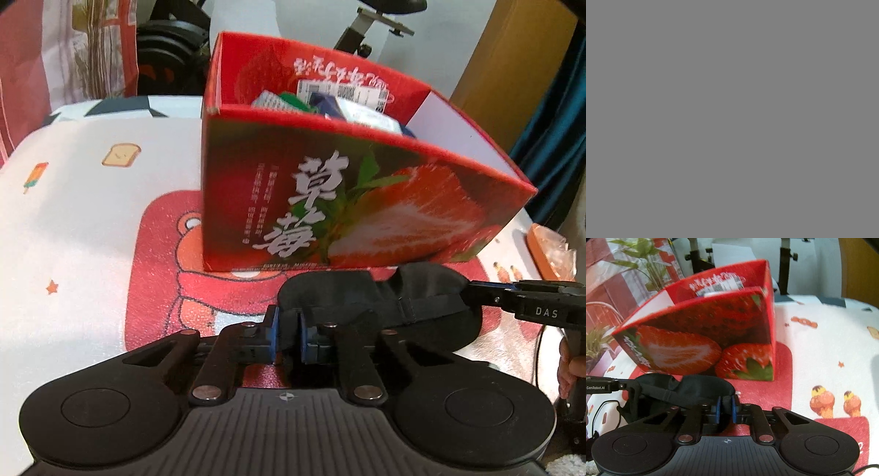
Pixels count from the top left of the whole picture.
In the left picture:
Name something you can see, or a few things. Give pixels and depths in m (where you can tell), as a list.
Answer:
- orange packet [549,249]
- black sleep mask [367,293]: 0.192 m
- red strawberry box [330,190]: 0.151 m

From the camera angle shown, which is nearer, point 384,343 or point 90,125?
point 384,343

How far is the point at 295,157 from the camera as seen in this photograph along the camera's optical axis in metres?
0.128

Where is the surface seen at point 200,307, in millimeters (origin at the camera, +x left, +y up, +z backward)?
(62, -42, -182)

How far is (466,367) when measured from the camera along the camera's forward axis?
61 millimetres

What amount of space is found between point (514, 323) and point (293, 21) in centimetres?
113.5

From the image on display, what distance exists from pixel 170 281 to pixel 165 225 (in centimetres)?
5.4

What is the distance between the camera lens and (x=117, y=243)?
0.630ft

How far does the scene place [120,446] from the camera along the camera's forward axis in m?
0.036

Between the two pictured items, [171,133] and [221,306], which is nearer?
[221,306]

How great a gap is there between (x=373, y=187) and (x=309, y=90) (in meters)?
0.222

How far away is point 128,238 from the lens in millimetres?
197

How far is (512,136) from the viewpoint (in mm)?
621

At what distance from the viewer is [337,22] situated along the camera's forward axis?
0.804m

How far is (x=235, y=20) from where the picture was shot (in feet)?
1.985

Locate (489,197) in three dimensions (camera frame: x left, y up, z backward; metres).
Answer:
(-0.168, 0.042, -0.181)

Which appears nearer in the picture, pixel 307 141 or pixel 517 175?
pixel 307 141

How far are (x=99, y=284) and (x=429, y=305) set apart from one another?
10.36 inches
